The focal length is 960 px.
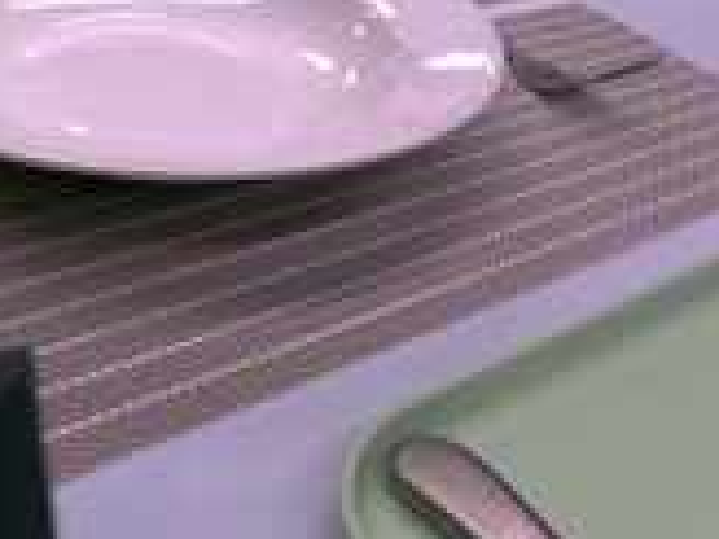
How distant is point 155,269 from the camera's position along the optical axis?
0.251 m

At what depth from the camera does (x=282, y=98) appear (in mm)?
324

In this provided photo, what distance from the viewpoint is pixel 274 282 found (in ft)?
0.832

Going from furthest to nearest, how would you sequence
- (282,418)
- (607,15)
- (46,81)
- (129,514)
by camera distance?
1. (607,15)
2. (46,81)
3. (282,418)
4. (129,514)

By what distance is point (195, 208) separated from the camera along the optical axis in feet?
0.906

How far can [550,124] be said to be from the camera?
354 millimetres

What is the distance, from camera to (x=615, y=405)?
0.744ft

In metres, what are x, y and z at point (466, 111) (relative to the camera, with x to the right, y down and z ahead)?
(0.030, -0.044, 0.272)

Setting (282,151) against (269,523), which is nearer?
(269,523)

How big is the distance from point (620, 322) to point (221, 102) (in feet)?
0.491

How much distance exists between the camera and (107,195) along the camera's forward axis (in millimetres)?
275

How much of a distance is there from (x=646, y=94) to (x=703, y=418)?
0.197 metres

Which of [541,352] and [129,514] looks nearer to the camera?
[129,514]

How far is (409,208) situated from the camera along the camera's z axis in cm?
29.3

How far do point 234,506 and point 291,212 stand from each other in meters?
0.112

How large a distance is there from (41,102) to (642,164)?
20.1 centimetres

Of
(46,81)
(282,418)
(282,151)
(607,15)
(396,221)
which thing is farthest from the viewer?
(607,15)

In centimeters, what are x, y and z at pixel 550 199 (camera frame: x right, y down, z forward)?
(6.2, -2.2, 31.0)

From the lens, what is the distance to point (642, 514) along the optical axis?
0.198 m

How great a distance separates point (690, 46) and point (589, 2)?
55 mm

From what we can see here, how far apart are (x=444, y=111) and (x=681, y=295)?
0.084 m

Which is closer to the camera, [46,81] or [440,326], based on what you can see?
[440,326]

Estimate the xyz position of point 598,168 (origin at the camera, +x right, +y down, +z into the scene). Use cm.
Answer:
(8.3, -3.4, 33.2)
